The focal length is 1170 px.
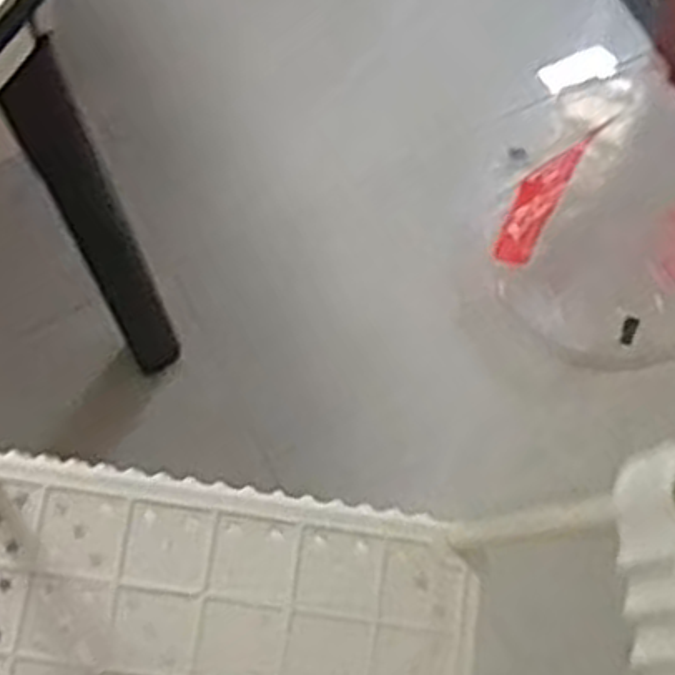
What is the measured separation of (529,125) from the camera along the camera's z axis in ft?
5.704

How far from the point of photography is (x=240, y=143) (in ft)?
6.186

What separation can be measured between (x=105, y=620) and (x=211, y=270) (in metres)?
1.190

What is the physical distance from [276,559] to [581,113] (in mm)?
1253

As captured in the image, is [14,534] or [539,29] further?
[539,29]

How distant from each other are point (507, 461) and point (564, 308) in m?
0.216

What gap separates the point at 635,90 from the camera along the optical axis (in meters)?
1.574

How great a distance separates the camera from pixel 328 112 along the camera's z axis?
186.3cm

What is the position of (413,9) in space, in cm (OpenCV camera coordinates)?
(12.3, -53.5, 193.1)

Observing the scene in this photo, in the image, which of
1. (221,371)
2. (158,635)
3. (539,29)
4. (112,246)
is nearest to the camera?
(158,635)

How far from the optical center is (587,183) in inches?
61.77

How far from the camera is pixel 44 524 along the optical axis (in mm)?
580

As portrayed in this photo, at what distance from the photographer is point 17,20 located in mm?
964

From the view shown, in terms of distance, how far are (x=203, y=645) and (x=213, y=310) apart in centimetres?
114.4

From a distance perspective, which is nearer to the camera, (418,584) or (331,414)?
(418,584)

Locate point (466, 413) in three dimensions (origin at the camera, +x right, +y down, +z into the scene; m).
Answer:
(0.174, 0.102, 1.584)

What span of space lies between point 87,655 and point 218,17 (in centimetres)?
167.2

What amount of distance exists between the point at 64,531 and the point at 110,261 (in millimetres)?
947

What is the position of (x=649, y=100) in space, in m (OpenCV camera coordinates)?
(0.418, -0.317, 1.590)

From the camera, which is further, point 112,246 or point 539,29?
point 539,29

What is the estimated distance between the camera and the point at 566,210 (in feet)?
5.134

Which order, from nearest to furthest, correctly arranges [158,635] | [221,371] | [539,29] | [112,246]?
[158,635], [112,246], [221,371], [539,29]

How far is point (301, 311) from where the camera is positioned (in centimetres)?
166.1
